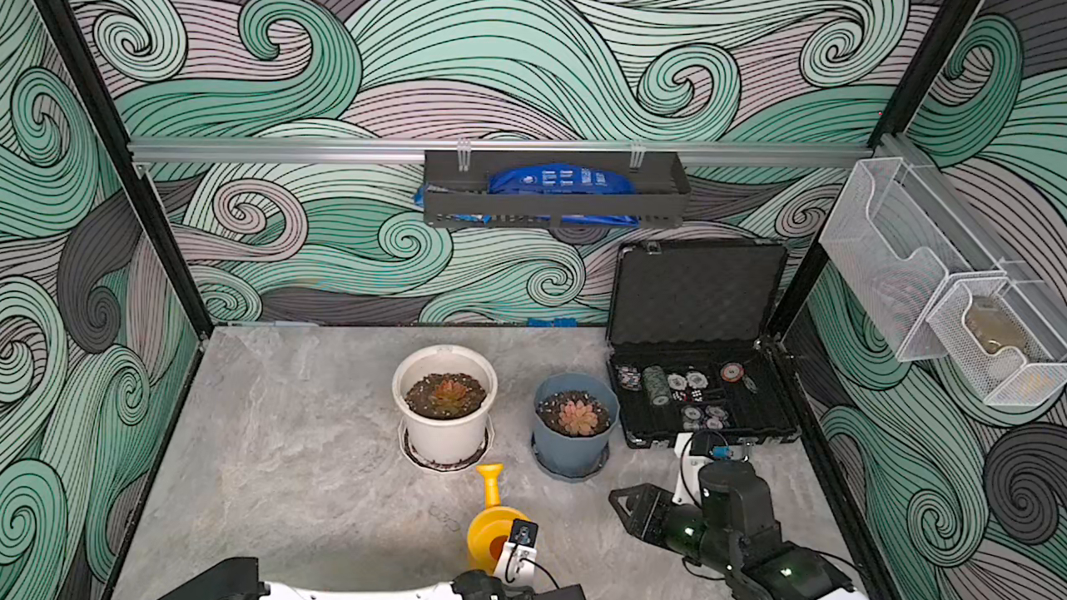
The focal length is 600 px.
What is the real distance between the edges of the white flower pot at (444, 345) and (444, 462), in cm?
19.5
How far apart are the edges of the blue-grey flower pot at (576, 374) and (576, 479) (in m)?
0.17
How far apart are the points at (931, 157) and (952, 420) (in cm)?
37.8
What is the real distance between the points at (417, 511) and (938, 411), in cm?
78.0
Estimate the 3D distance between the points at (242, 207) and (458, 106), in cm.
42.5
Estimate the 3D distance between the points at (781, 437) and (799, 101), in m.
0.54
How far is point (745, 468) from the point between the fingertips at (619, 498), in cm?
21.1
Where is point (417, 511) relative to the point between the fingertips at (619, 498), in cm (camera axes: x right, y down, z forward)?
-28.6, 5.2, 15.2
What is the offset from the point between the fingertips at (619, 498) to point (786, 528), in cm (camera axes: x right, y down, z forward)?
29.9, 7.7, 14.0
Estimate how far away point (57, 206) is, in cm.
84.3
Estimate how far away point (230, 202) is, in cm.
105.7
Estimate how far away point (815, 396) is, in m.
1.17
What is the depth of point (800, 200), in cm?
105.7
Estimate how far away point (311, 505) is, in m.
0.97
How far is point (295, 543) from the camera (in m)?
0.93
